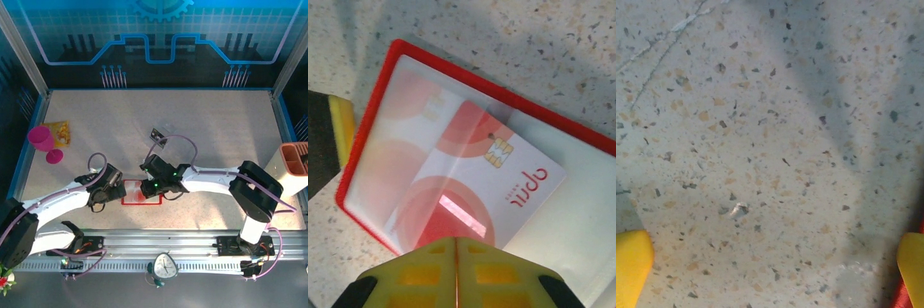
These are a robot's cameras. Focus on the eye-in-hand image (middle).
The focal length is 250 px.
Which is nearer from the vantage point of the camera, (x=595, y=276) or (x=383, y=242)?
(x=595, y=276)

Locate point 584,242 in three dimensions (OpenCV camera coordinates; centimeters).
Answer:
(4.9, 3.5, 10.1)

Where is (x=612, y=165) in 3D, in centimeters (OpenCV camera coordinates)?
(5.7, 0.4, 9.7)

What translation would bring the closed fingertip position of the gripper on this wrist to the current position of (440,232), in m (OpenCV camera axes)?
(-0.009, 0.003, 0.030)

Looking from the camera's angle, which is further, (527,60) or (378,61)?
(378,61)

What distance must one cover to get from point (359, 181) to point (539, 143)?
0.104 m

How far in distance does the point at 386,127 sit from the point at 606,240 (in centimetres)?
11.4

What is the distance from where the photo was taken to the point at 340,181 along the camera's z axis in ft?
0.513

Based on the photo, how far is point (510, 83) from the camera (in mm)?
116

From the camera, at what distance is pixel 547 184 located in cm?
10.3

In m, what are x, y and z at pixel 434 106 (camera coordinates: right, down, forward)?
(-0.014, -0.023, 0.122)

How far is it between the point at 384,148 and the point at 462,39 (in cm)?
7.0

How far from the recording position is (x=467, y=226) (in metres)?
0.117

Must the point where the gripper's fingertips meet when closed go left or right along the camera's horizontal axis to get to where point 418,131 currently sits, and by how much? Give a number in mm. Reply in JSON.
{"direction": "left", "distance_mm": 20}

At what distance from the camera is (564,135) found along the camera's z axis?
101 millimetres

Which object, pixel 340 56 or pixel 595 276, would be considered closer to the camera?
pixel 595 276

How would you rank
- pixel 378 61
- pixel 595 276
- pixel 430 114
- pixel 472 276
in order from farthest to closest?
pixel 378 61 > pixel 430 114 > pixel 595 276 > pixel 472 276

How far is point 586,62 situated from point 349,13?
140 millimetres

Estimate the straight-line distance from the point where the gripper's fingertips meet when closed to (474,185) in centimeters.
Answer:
3.2

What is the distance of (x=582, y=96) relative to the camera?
105 mm

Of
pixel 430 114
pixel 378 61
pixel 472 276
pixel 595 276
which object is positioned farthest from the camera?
pixel 378 61

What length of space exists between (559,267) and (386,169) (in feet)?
0.315

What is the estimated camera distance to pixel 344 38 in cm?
15.7

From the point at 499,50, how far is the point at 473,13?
0.93 inches

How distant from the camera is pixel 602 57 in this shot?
0.332 ft

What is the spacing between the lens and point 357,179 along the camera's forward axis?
147 mm

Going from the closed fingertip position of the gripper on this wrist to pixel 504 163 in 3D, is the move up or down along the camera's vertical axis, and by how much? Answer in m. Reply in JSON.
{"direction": "up", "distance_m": 0.032}
